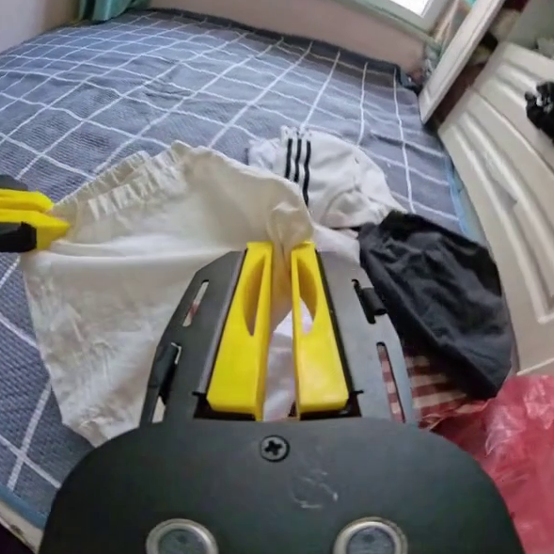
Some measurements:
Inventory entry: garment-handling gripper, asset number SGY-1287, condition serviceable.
(1) Which is nearer to us in this shot, the spot at (x=403, y=285) or the spot at (x=310, y=363)?
Solution: The spot at (x=310, y=363)
(2) Nearer to camera: the spot at (x=483, y=443), or the spot at (x=460, y=118)?
Solution: The spot at (x=483, y=443)
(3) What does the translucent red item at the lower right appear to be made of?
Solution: Thin plastic
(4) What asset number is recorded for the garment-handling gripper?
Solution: SGY-1287
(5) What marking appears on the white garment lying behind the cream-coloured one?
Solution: Three black stripes
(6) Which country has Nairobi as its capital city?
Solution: Kenya
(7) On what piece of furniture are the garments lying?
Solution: A bed
(8) Checking: how far is the black garment at pixel (x=433, y=297) from my camera right now? Round it.
Solution: 29 cm
